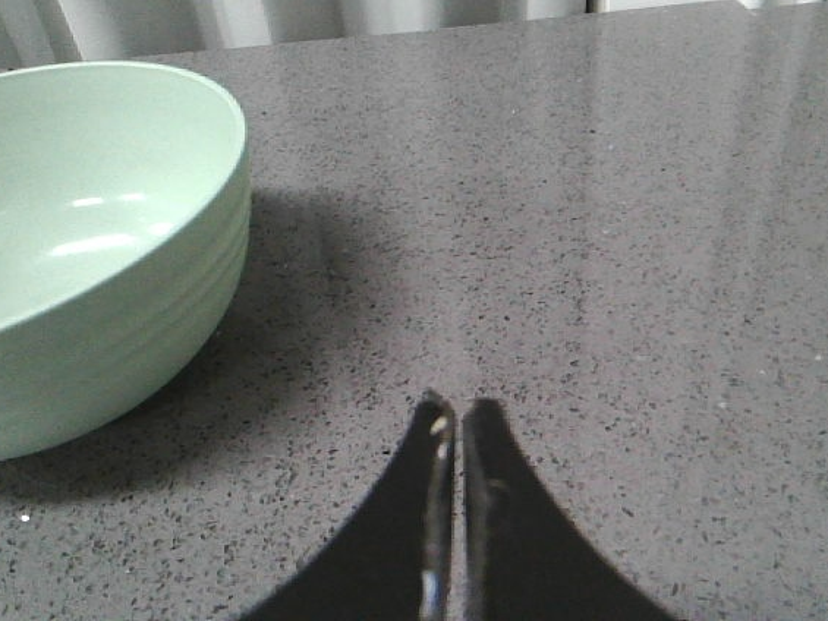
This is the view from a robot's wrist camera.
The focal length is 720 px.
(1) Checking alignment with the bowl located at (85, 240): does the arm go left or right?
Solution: left
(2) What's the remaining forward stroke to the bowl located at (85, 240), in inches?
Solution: 9.4
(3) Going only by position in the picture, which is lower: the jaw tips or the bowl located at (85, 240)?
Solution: the jaw tips
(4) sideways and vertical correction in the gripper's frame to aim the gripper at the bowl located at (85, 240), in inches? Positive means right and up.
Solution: (-7.1, -1.9)
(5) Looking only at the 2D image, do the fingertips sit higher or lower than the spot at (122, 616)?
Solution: higher
